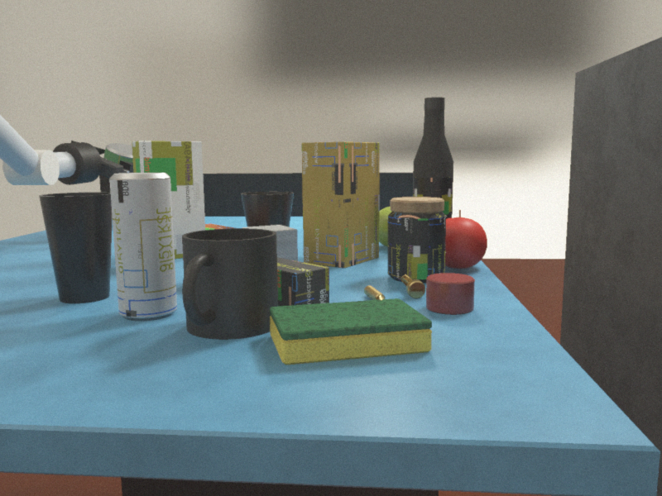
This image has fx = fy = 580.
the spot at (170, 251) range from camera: 21.1 inches
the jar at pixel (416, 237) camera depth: 26.1 inches
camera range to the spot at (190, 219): 33.6 inches
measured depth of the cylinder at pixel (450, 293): 21.2 inches
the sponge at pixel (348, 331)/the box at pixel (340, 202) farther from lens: the box
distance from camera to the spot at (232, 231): 21.2 inches
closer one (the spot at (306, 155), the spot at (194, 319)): the spot at (194, 319)
